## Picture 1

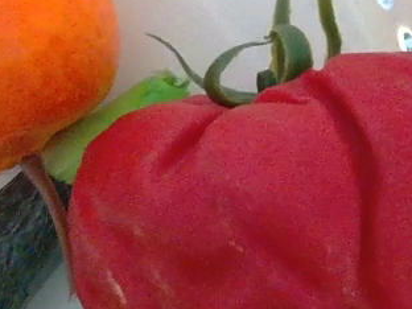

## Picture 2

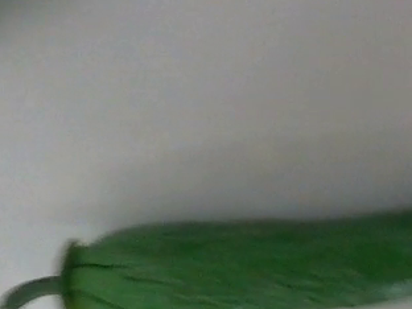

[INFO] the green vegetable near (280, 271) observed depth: 11.5 centimetres
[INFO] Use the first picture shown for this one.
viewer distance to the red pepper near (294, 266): 6.5 centimetres
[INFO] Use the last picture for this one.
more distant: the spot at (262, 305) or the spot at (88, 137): The spot at (88, 137)
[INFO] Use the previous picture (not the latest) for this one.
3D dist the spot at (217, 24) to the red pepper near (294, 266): 8.0 centimetres
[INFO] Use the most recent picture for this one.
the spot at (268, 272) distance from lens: 11.5 centimetres
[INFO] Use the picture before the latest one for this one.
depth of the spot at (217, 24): 12.9 centimetres
